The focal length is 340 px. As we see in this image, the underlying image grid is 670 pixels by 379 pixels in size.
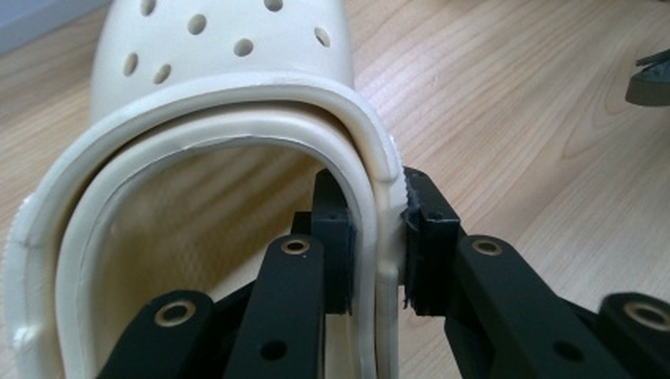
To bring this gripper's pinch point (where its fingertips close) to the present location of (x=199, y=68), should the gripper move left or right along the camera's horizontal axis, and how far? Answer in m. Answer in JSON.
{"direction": "left", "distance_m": 0.046}

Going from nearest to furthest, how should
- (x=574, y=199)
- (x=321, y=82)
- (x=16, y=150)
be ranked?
(x=321, y=82) < (x=16, y=150) < (x=574, y=199)

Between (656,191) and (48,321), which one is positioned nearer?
(48,321)

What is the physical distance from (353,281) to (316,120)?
42 millimetres

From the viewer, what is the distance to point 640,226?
186 millimetres

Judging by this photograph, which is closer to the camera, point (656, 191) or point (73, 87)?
point (73, 87)

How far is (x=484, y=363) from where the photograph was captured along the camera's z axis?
0.06m

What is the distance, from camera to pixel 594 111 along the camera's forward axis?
20.2 cm

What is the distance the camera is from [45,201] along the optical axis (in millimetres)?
76

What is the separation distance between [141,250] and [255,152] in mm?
65

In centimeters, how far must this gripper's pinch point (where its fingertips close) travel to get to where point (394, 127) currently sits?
8.1

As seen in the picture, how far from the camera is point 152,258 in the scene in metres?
0.14

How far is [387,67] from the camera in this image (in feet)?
0.63

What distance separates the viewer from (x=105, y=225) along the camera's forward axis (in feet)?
0.27

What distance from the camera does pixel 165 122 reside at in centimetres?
7.7

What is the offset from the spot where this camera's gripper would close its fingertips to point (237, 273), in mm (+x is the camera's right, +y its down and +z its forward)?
(-53, 36, 41)

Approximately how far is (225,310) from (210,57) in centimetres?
6.5

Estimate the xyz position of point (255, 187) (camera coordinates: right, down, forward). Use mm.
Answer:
(-38, -1, 165)

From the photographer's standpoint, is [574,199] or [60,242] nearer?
[60,242]

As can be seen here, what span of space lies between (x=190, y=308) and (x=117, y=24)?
95mm

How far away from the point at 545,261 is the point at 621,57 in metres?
0.15

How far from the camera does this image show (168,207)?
0.492 ft

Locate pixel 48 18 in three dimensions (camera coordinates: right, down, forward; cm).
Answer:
(-13.9, -8.3, 16.6)

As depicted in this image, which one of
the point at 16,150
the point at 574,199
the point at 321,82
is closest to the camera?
the point at 321,82

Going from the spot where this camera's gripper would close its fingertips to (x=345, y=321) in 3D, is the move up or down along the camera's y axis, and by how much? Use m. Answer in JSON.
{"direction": "down", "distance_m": 0.034}

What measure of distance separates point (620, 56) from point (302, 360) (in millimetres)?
273

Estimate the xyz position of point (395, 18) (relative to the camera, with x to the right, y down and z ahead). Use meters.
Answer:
(0.035, -0.101, 0.200)
